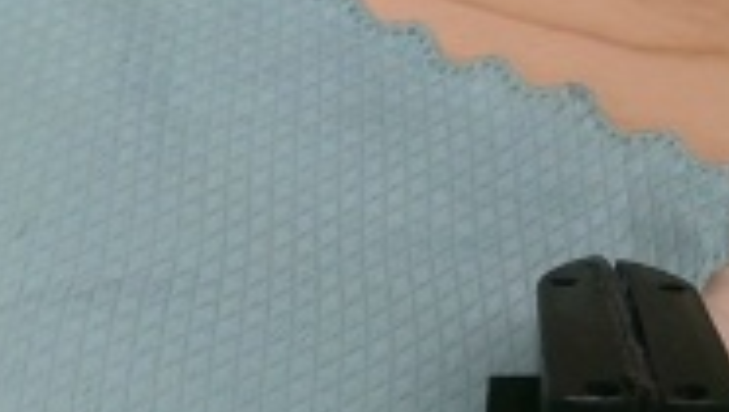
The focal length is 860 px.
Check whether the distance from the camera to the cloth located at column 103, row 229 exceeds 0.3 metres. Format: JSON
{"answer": false}
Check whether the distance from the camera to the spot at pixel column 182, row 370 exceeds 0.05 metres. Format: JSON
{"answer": true}
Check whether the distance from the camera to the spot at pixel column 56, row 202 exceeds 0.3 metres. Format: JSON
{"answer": false}
